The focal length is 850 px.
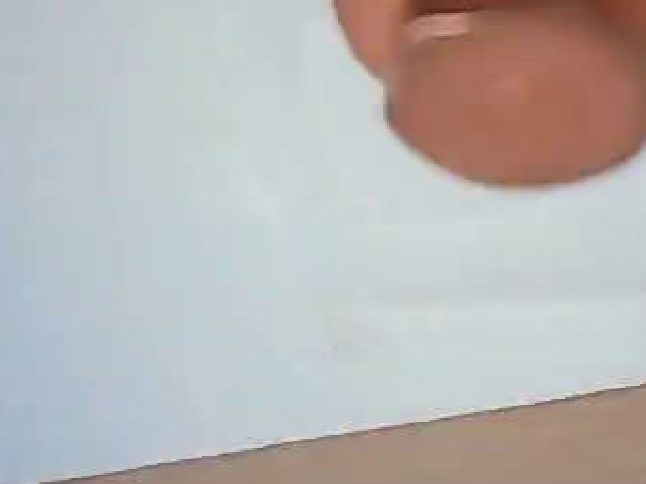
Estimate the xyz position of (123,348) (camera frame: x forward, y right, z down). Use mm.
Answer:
(255, -59, 31)

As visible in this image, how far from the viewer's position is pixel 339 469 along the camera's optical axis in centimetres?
26.6

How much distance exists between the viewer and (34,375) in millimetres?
259

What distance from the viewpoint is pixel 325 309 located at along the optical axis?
24.3 cm

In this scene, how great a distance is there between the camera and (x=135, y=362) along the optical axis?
25.6cm

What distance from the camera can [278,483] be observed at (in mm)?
269

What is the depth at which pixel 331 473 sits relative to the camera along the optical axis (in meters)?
0.266

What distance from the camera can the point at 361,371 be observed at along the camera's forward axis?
0.816 feet

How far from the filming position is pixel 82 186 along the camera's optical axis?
24.0 cm

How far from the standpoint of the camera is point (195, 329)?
251mm
